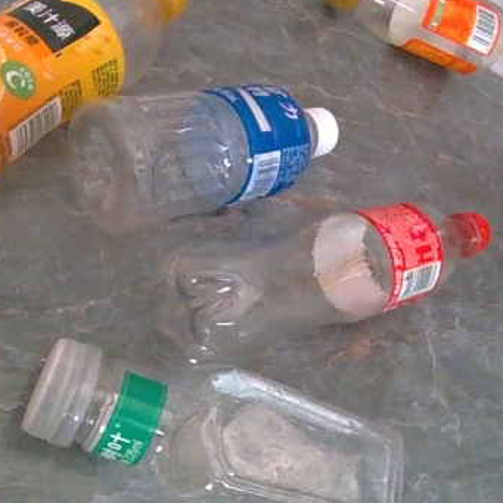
Which direction and how far sideways to align the fingertips with the green-label bottle at (220, 437) (cm)? Return JSON. Positive means left. -> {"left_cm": 1.7}
how far in front of the tool tip is the green-label bottle at (220, 437), along the approach
(Unit: cm) Return JSON. -> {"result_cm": 10.7}
